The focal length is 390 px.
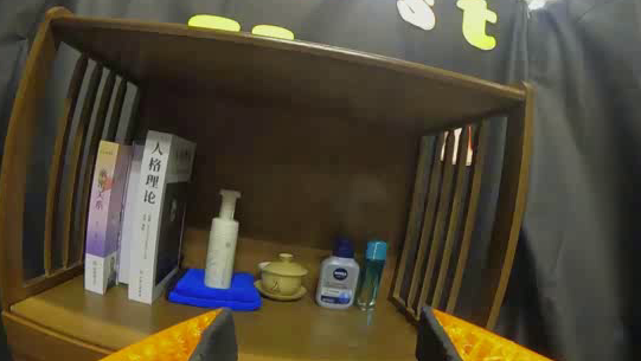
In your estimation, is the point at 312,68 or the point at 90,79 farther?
the point at 90,79

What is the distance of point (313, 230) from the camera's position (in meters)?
0.706

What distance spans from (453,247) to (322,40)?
859 millimetres

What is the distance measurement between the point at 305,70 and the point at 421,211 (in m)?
0.384

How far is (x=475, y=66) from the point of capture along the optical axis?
4.076ft

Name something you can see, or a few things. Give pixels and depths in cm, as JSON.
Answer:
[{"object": "pump bottle", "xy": [220, 242], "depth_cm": 58.2}, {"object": "lidded cup", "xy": [284, 276], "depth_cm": 60.1}, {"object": "blue cloth", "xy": [203, 296], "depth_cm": 52.4}, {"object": "countertop", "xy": [329, 335], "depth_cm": 49.6}]

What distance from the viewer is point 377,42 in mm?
1143

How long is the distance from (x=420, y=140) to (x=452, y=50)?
2.321ft

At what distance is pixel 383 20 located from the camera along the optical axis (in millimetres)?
1153

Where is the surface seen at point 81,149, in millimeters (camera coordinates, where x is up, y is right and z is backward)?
(45, -337, -471)

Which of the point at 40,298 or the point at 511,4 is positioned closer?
the point at 40,298

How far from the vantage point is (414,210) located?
69.4 cm

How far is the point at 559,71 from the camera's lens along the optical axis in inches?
46.38

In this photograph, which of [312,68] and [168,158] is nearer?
[312,68]

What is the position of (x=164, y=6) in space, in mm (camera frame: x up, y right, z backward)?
(595, -482, -997)

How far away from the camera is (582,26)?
41.98 inches

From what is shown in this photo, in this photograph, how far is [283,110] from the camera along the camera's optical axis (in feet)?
2.283

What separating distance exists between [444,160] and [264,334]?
392 millimetres
